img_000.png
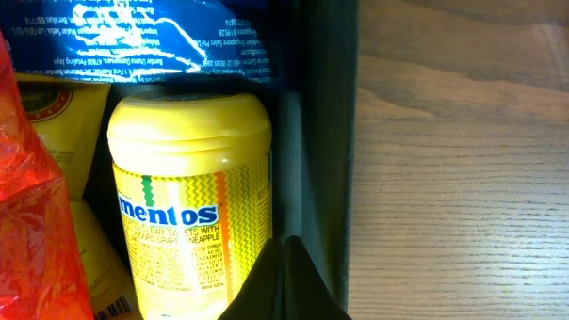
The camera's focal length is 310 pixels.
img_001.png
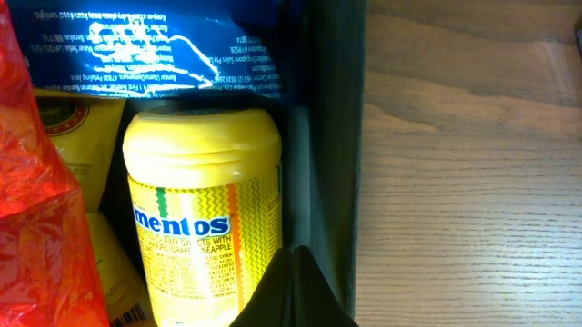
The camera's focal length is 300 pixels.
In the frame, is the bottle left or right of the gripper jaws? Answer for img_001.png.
Left
